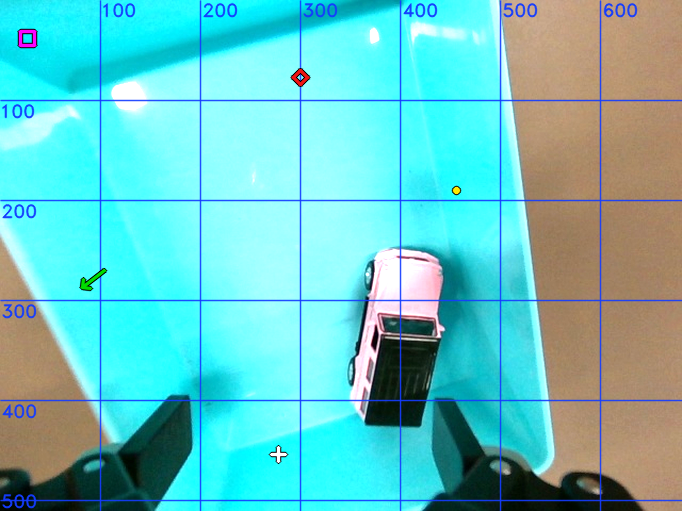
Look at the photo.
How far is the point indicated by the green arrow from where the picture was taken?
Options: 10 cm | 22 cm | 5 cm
22 cm

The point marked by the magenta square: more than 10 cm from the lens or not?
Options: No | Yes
Yes

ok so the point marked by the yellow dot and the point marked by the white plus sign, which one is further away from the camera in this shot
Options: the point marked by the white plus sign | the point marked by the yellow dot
the point marked by the white plus sign

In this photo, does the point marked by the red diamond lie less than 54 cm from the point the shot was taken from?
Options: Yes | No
Yes

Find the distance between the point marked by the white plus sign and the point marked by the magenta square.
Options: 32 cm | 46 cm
32 cm

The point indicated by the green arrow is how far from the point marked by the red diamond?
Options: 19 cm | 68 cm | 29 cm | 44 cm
19 cm

